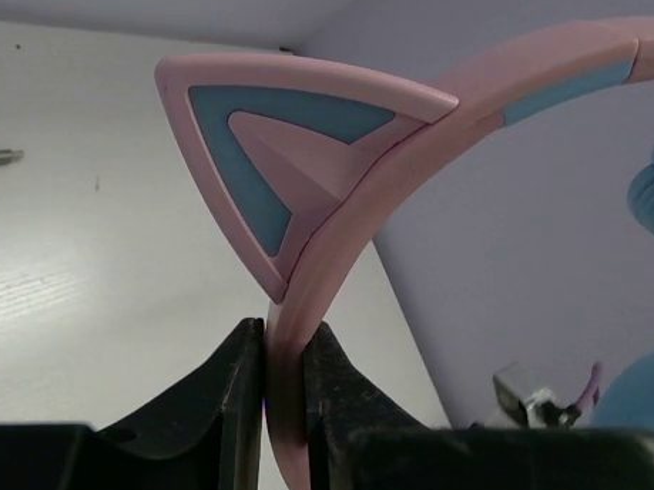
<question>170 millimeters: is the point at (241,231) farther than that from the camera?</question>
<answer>No.</answer>
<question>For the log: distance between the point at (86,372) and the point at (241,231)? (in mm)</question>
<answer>A string stretched from the point at (86,372) to the point at (241,231) would measure 462 millimeters.</answer>
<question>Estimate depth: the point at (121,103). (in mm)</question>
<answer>From where the picture was taken, the point at (121,103) is about 646 millimeters away.</answer>
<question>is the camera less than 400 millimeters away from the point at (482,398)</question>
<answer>No.</answer>
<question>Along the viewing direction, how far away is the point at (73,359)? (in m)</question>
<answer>The range from the camera to the point at (73,359) is 0.501 meters.</answer>
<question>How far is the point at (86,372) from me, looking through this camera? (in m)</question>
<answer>The range from the camera to the point at (86,372) is 0.505 meters.</answer>
